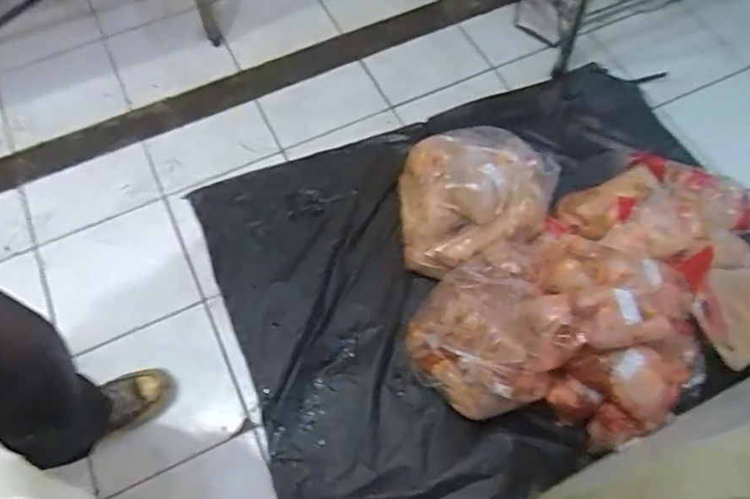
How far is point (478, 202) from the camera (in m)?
1.12
